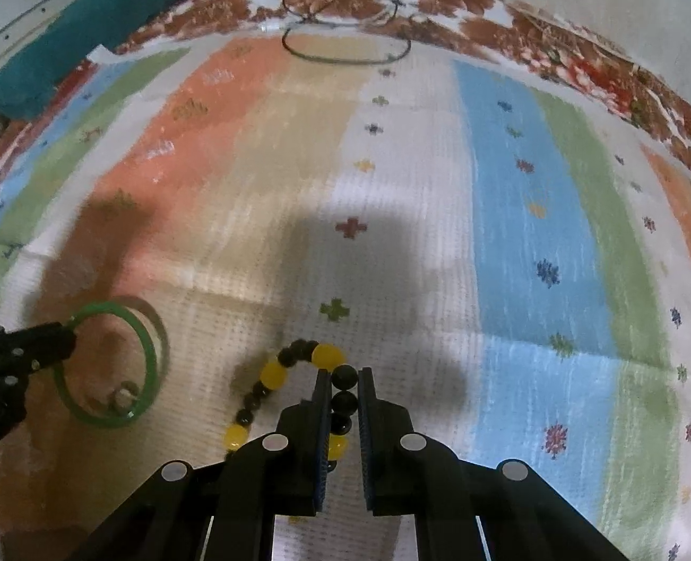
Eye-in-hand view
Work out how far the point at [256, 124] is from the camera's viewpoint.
260 mm
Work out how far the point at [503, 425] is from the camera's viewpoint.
149 mm
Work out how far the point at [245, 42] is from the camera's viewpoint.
358 mm
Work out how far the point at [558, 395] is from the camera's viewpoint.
156 mm
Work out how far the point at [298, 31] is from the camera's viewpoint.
378 mm
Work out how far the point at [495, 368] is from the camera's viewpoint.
164 mm
